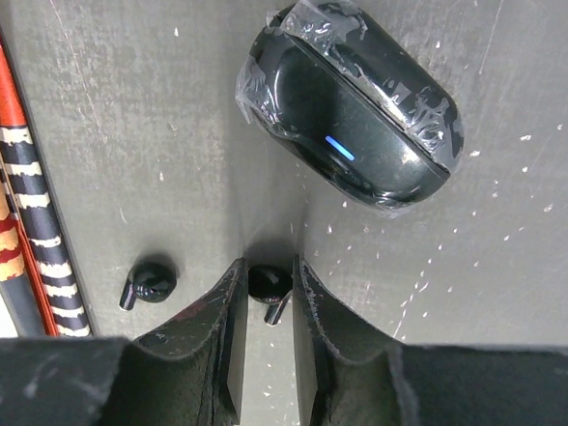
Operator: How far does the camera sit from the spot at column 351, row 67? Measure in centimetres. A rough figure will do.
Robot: That's 9 centimetres.
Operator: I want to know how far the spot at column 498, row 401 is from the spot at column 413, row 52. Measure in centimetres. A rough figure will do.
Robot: It's about 10 centimetres.
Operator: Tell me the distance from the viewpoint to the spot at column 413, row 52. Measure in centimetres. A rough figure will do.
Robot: The camera is 11 centimetres from the spot at column 413, row 52.
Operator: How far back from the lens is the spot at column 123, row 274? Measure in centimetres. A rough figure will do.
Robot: Approximately 16 centimetres.
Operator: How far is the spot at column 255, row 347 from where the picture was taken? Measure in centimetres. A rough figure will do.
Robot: It's about 17 centimetres away.
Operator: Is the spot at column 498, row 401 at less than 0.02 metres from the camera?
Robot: No
